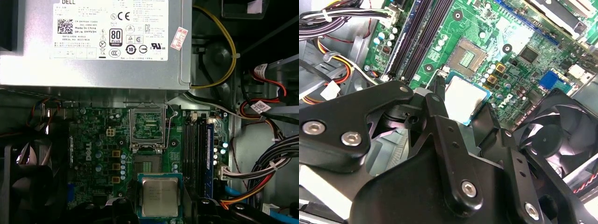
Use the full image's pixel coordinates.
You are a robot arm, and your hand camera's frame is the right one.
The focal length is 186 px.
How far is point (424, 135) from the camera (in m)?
0.095
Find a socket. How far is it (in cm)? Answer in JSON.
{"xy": [467, 57], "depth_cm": 24.3}
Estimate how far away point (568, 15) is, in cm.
15.7
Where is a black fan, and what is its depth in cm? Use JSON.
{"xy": [560, 140], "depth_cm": 17.4}
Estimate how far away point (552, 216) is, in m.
0.089
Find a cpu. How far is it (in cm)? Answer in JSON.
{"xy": [465, 99], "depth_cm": 14.9}
